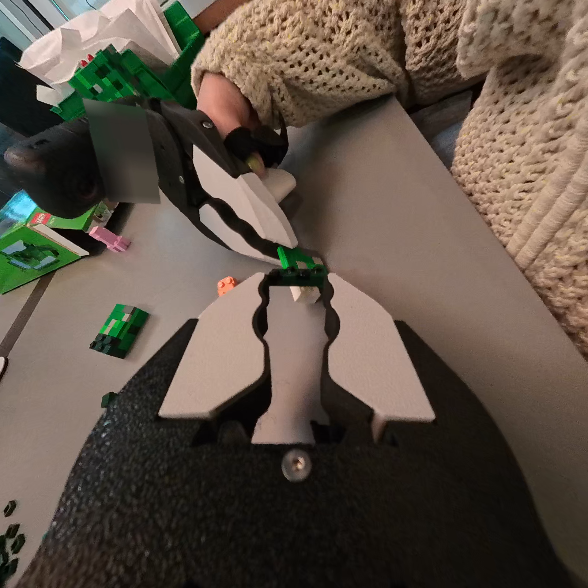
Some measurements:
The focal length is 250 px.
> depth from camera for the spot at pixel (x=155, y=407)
0.064 m
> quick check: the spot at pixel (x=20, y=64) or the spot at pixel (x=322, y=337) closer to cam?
the spot at pixel (x=322, y=337)
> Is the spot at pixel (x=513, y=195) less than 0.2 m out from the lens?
yes
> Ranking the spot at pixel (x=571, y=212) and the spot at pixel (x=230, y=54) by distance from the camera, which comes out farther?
the spot at pixel (x=230, y=54)
